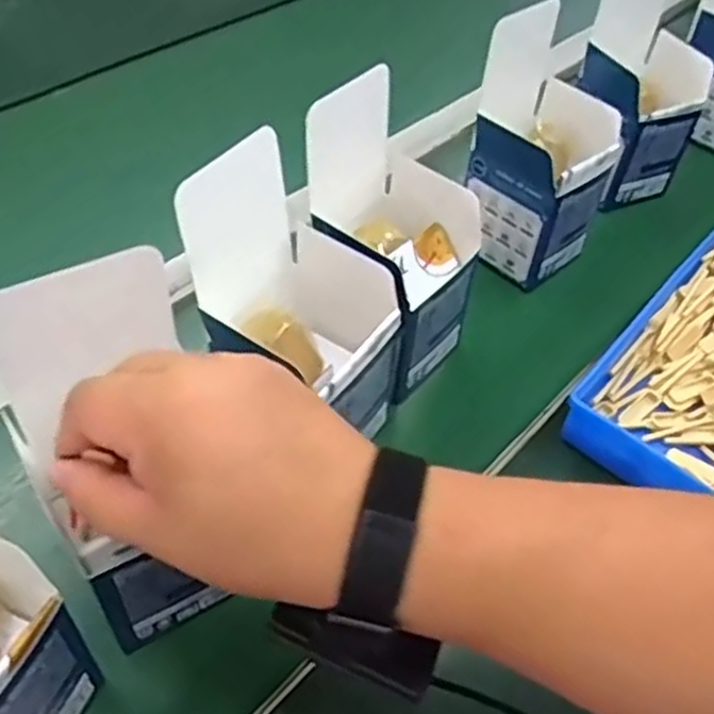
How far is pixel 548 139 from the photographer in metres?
0.57

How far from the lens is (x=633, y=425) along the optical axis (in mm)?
494

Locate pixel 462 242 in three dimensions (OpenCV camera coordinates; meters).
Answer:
(0.071, -0.077, 0.505)

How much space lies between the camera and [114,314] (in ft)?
1.11

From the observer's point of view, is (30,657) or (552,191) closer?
(30,657)

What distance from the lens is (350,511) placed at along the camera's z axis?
10.74 inches

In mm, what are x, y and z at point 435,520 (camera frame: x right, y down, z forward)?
(29, 60, 271)

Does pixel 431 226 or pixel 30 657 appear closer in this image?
pixel 30 657

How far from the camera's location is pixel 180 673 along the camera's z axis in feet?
1.38

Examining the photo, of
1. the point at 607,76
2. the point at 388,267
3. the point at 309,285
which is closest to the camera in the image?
the point at 388,267

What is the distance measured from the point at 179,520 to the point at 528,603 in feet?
0.42

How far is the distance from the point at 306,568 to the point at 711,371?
37.5 centimetres

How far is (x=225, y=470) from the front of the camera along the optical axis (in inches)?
10.40

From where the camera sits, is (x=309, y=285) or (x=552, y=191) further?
(x=552, y=191)

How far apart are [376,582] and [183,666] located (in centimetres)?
20.5

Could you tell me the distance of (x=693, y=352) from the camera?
0.53m

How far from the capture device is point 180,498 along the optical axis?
264mm

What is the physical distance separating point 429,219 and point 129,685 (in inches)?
13.23

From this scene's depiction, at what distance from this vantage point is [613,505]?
277 mm

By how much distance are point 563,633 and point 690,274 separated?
0.39 m

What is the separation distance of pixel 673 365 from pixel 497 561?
0.32m

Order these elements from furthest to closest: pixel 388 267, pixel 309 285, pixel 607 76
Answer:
pixel 607 76 → pixel 309 285 → pixel 388 267

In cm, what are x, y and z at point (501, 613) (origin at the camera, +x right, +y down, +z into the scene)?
(5.3, 9.3, 26.8)
